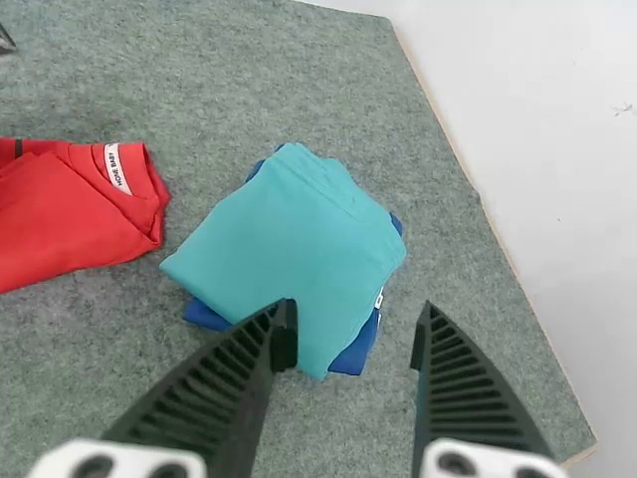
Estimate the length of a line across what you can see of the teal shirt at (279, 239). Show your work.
Actual size ≈ 13.8 cm
Endpoints: (227, 196), (368, 311)
Size in pixels = √((368 − 227)² + (311 − 196)²) = 182 px
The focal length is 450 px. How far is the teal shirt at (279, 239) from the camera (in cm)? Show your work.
Depth = focal length × actual size ÷ size in pixels = 450 × 13.8 ÷ 182 = 34.1 cm
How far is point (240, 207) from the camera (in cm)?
34.1
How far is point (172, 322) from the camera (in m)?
0.338
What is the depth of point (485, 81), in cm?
54.1
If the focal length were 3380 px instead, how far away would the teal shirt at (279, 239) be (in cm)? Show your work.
Depth = focal length × actual size ÷ size in pixels = 3380 × 13.8 ÷ 182 = 256.3 cm
